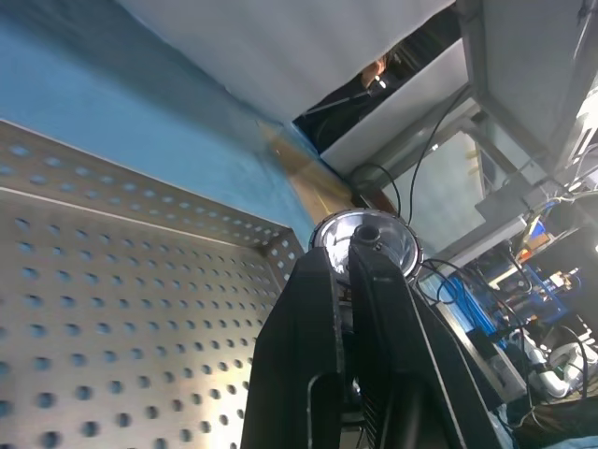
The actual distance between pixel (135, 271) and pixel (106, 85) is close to 20.5 cm.
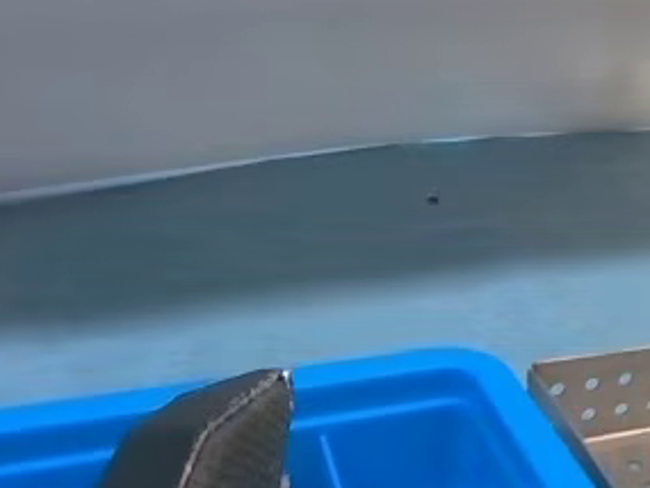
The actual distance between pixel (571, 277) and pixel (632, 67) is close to 28.7 cm.
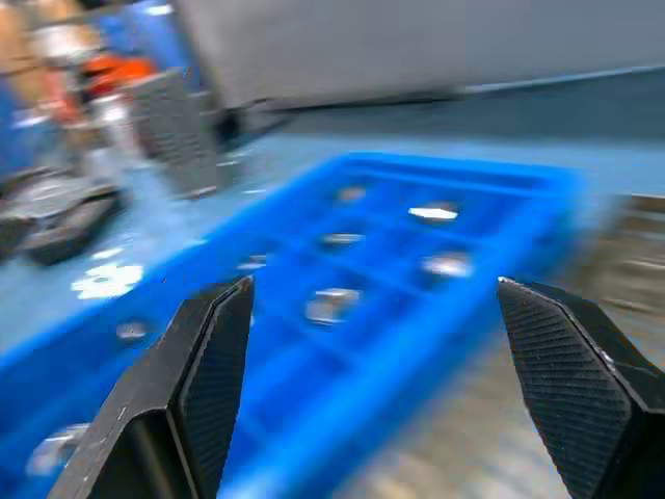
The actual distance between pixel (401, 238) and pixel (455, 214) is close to 4.2 cm.
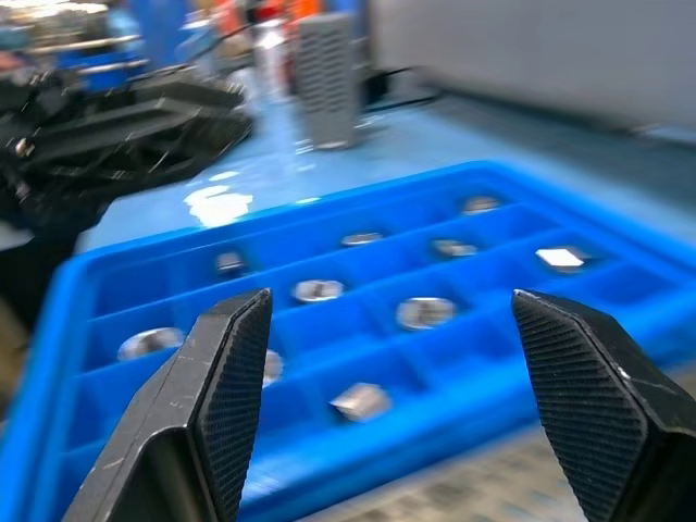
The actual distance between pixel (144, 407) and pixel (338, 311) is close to 20.5 cm.
